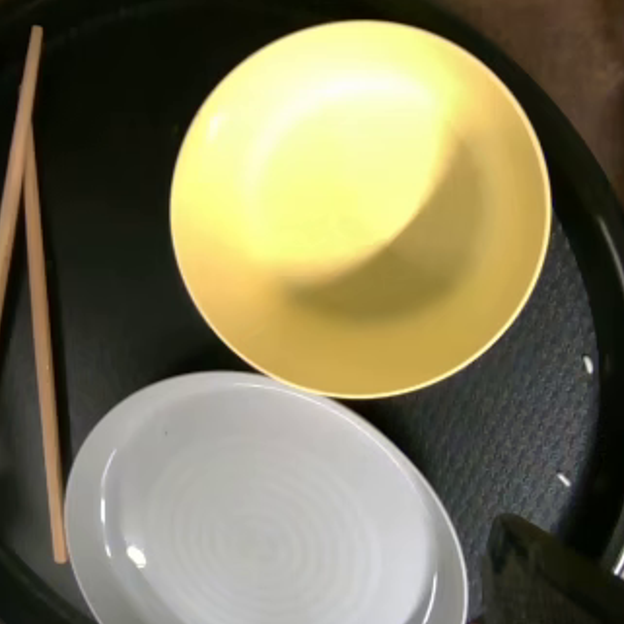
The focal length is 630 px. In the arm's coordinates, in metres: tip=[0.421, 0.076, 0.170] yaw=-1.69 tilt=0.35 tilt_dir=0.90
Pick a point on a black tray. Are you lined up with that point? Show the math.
Black tray: pixel (152, 26)
Going straight down, the gripper lands at: (356, 304)
Gap right in the picture ~ -0.086 m
Gap up in the picture ~ 0.106 m
Picture right, in the arm's axes = (cos(yaw), sin(yaw)) = (cos(-1.69), sin(-1.69)) = (-0.119, -0.993)
Picture up, in the arm's axes = (-sin(yaw), cos(yaw)) = (0.993, -0.119)
Move = gap right * picture right + gap up * picture up = -0.086 * (-0.119, -0.993) + 0.106 * (0.993, -0.119) = (0.115, 0.073) m
Goal = tip + move = (0.421, 0.076) + (0.115, 0.073) = (0.536, 0.149) m
Length of the move = sqrt(0.115**2 + 0.073**2) = 0.136 m
Lined up (within 0.02 m)? 0.136 >= 0.02, so no
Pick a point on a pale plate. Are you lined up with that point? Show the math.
Pale plate: pixel (265, 549)
Going straight down, the gripper lands at: (356, 304)
Gap right in the picture ~ -0.037 m
Gap up in the picture ~ -0.121 m
Picture right, in the arm's axes = (cos(yaw), sin(yaw)) = (cos(-1.69), sin(-1.69)) = (-0.119, -0.993)
Picture up, in the arm's axes = (-sin(yaw), cos(yaw)) = (0.993, -0.119)
Move = gap right * picture right + gap up * picture up = -0.037 * (-0.119, -0.993) + (-0.121) * (0.993, -0.119) = (-0.116, 0.051) m
Goal = tip + move = (0.421, 0.076) + (-0.116, 0.051) = (0.305, 0.127) m
Length of the move = sqrt((-0.116)**2 + 0.051**2) = 0.127 m
Lined up (within 0.02 m)? 0.127 >= 0.02, so no
